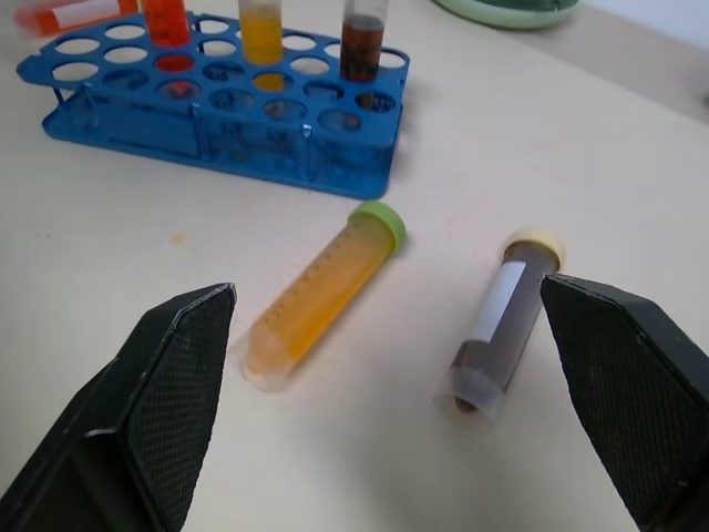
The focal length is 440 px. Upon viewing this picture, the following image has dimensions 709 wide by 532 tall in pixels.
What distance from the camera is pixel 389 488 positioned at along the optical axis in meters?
0.171

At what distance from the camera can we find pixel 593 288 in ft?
0.276

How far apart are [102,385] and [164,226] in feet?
0.702

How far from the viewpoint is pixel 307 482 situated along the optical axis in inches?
6.75

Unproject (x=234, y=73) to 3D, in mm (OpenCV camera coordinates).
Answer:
(-79, -130, 300)

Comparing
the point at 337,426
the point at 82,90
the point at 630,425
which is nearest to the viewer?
the point at 630,425

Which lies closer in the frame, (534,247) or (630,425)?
(630,425)

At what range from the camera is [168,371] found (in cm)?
6.6

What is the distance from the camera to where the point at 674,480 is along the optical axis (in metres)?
0.061

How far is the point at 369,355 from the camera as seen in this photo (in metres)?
0.210

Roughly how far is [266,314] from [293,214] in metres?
0.084

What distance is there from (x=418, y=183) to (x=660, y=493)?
0.249 m

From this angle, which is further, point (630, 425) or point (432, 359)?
point (432, 359)

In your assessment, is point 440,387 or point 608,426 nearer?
point 608,426

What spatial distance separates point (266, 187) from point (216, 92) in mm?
68

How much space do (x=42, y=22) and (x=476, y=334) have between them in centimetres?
43.5

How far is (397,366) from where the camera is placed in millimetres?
206

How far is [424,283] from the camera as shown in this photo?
0.789 ft

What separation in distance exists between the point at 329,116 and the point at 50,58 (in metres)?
0.189

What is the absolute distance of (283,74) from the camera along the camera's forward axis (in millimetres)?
305

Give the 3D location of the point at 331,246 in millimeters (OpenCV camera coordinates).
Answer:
(-9, -9, 233)

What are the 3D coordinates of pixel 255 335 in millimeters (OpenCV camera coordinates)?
(-43, 33, 202)

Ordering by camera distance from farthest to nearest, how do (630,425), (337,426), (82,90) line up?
1. (82,90)
2. (337,426)
3. (630,425)
